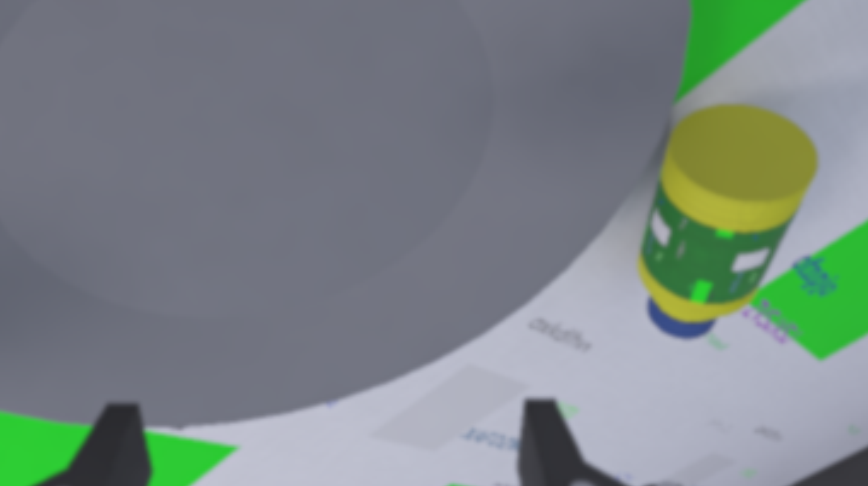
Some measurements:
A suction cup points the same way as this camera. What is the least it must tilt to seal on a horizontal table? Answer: Roughly 53°.
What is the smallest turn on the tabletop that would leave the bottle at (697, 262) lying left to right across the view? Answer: Roughly 87°.
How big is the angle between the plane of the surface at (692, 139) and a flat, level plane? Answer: Roughly 90°.
